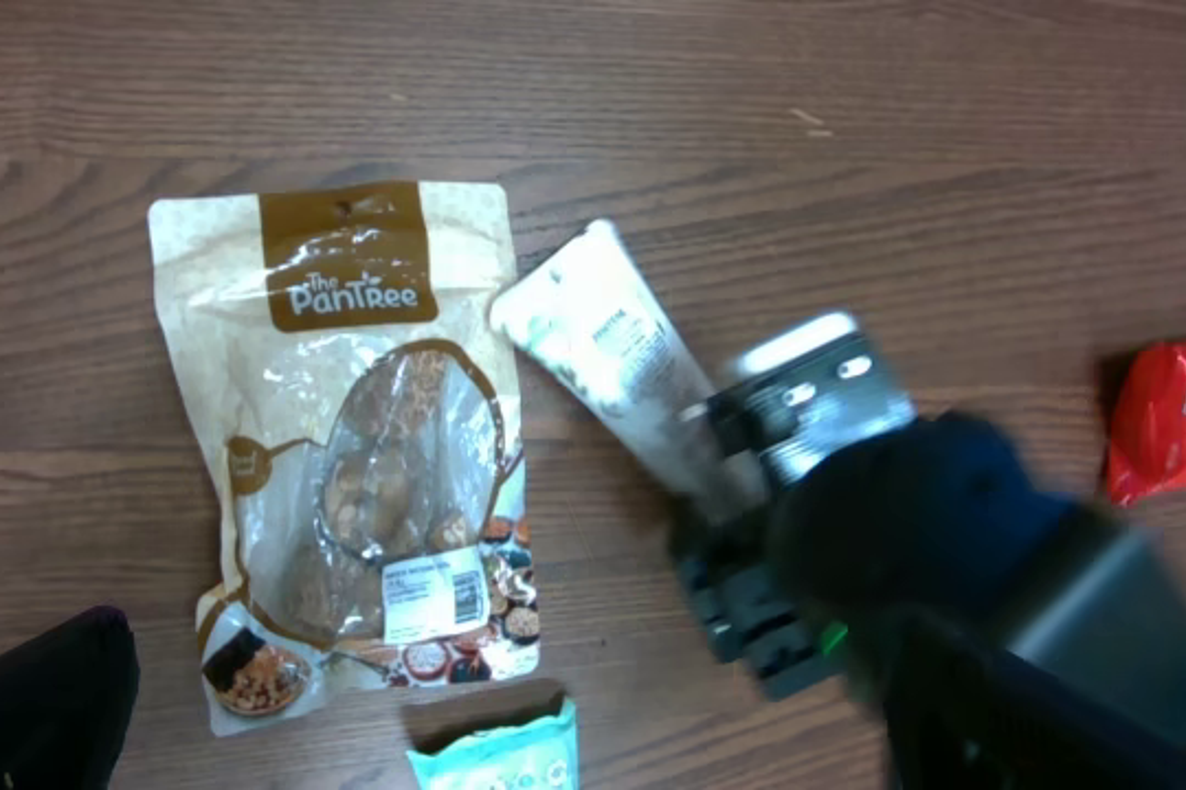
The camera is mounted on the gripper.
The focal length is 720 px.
<question>Looking at this photo, what's the depth of the printed white label at x=435, y=584? Report lengths in mm.</question>
<answer>315mm</answer>
<question>Quick check: width of the printed white label at x=435, y=584? Report lengths in mm.</question>
<answer>46mm</answer>
<question>Could you tell me the width of the package at x=328, y=288? Report lengths in mm.</question>
<answer>132mm</answer>
<question>The length of the package at x=328, y=288 is what? Report lengths in mm.</question>
<answer>217mm</answer>
